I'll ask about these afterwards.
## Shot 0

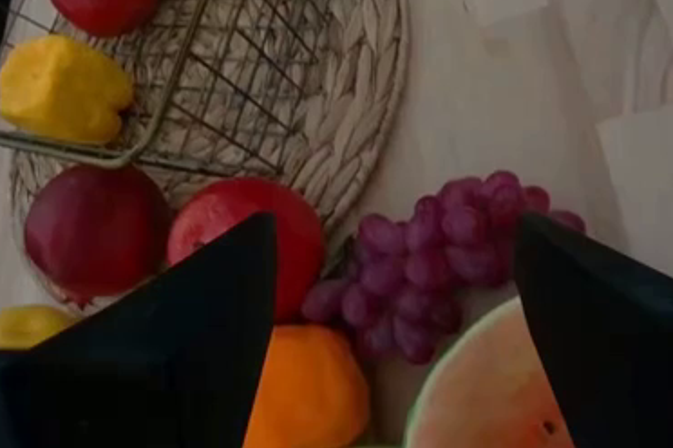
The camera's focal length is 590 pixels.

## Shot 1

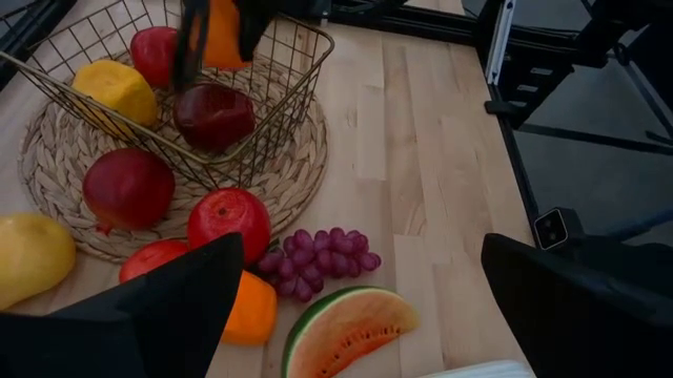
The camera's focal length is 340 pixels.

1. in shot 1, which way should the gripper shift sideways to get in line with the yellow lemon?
left
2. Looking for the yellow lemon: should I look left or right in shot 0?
left
